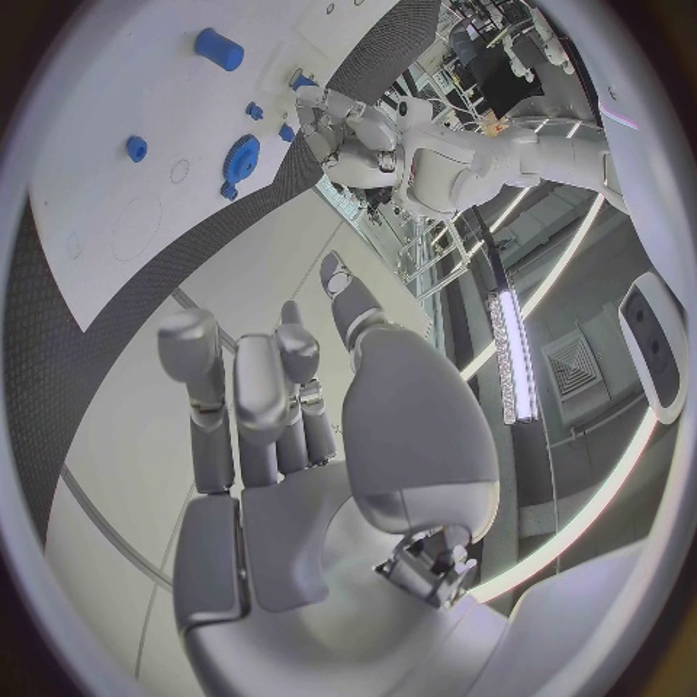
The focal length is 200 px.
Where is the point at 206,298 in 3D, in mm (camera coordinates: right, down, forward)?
(-759, -229, 938)

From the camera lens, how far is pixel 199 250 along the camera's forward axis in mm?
288

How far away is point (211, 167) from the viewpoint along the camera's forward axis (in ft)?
0.562

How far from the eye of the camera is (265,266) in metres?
1.203

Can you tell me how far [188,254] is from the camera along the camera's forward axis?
25.8 cm

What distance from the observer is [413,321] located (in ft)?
5.758

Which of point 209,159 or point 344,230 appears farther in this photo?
point 344,230

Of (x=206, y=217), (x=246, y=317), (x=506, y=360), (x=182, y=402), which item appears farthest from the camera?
(x=246, y=317)

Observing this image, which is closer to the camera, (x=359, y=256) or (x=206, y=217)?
(x=206, y=217)

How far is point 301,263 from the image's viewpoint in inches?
51.83

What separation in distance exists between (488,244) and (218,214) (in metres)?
0.860

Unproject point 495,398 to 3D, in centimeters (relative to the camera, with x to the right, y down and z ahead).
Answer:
(175.8, 45.3, 182.2)

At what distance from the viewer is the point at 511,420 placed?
45.4 cm

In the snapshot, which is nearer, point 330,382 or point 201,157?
point 201,157

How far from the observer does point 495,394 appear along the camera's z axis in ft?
6.019

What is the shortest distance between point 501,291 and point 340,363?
3.843 feet

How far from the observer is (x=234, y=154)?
0.183 meters

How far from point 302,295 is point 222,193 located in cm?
115.0

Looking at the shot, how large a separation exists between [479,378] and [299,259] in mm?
2348

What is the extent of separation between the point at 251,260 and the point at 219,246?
89.1cm

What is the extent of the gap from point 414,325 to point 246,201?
167.5 cm

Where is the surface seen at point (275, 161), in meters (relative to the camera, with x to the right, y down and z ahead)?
(-0.131, -0.294, 0.305)

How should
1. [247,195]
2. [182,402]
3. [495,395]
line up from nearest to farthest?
[247,195] → [182,402] → [495,395]
